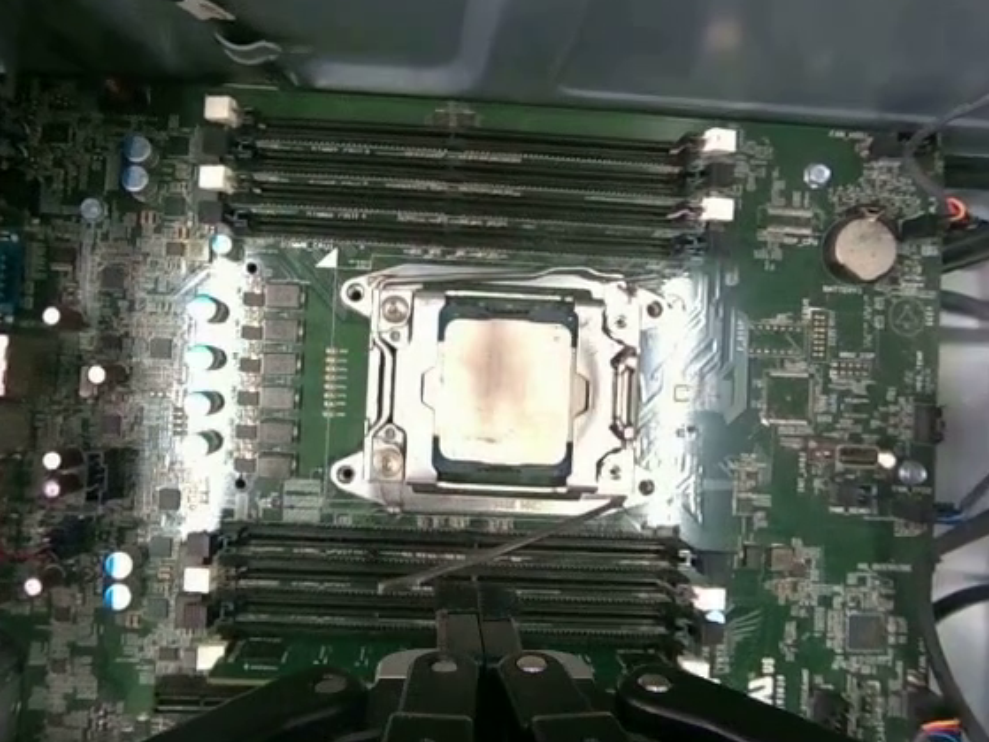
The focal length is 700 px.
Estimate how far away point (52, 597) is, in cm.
21.5
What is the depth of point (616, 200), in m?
0.224
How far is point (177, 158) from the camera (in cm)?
22.0
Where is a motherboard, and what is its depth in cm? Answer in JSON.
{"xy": [347, 342], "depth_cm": 22.1}
